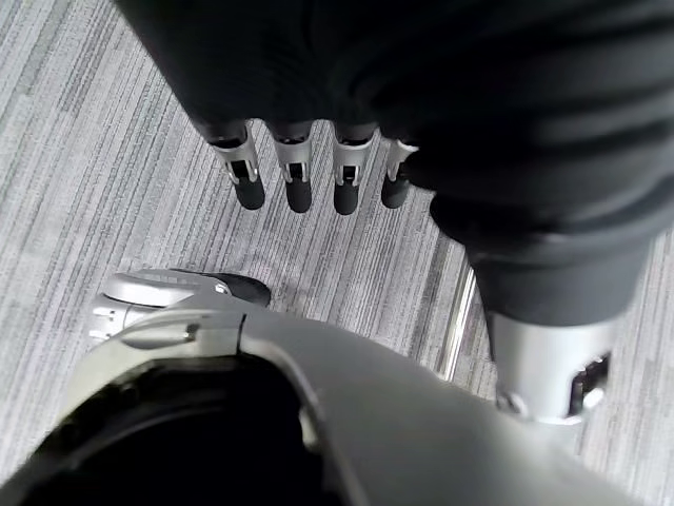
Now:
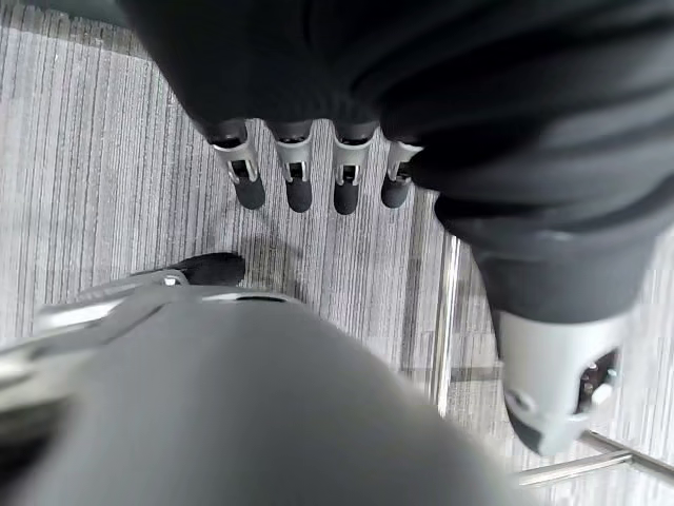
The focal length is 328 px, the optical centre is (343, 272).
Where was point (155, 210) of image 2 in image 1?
[206, 169]
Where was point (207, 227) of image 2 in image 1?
hidden
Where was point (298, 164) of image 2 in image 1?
on the gripper
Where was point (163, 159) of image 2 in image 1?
hidden
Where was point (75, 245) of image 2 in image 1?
[130, 183]
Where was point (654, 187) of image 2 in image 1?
on the gripper
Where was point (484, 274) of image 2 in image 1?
on the gripper
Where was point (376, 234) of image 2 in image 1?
[402, 238]
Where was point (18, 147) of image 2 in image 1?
[106, 90]
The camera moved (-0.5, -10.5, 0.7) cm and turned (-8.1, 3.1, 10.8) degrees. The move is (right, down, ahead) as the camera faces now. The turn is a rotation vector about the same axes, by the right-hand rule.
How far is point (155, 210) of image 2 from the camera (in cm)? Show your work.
In image 1: (206, 169)
Lens distortion: small
Corrected for the turn = (206, 169) rotated by (8.1, -3.1, -10.8) degrees = (154, 144)
Parallax in y = 144 − 210 = -66 px
Pixels from centre = 144 − 272 = -128 px
Depth = (focal length × move down − pixels from centre × move ahead) / parallax = (328 × (-10.5) − (-128) × 0.7) / (-66) = (-3444 − (-89.6)) / (-66) = -3354.4 / (-66) = 50.8 cm
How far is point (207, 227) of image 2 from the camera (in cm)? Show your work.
In image 1: hidden, so can't triangulate
Depth by eye ≈ 53.7 cm
